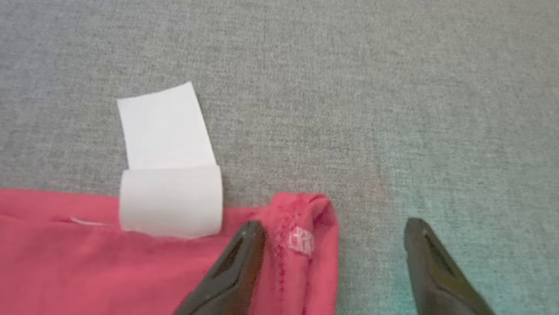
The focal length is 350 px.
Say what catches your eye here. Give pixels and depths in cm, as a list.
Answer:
- small white tag [168,161]: 11.7 cm

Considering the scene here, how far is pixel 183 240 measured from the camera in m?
0.102

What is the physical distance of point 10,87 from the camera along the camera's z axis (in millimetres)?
131

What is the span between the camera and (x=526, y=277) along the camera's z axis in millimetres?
102

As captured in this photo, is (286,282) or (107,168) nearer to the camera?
(286,282)

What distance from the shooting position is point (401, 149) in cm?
12.4

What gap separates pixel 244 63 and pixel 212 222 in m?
0.067

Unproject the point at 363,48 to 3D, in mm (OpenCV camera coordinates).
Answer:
(35, -45, 148)

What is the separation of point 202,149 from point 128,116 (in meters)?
0.028

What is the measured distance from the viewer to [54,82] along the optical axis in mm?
133

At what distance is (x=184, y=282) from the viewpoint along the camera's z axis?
96 millimetres

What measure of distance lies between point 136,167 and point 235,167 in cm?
3.0

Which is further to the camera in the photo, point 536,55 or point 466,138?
point 536,55

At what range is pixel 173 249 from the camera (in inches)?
3.98

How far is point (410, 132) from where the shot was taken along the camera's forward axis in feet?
0.418

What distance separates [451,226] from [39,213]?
12.5 centimetres

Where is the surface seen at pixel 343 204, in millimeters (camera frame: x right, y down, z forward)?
(21, 15, 113)

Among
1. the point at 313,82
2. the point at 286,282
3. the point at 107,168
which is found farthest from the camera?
the point at 313,82
